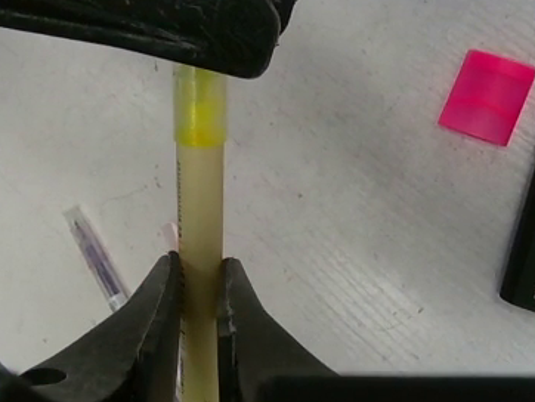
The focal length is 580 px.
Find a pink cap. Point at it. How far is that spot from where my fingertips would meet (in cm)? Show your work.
Where the fingertips would meet: pixel (202, 272), depth: about 14.9 cm
Pink cap: pixel (494, 84), depth: about 21.2 cm
Forward = object depth - fingertip depth = 21.2 - 14.9 = 6.3 cm
Right of the fingertips: about 10.5 cm
Down from the fingertips: about -6.2 cm
Total distance = sqrt(forward^2 + right^2 + down^2) = sqrt(6.3^2 + 10.5^2 + (-6.2)^2) = 13.7 cm
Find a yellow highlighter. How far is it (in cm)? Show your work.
Position in the image: (198, 89)
Edges: (179, 248), (222, 248)
Apparent size = 222 - 179 = 43 px
Physical size: about 1.0 cm
Distance = focal length * physical size / apparent size = 580 * 1.0 / 43 = 13.5 cm
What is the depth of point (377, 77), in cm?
24.3
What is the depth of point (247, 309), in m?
0.107
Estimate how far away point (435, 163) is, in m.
0.236
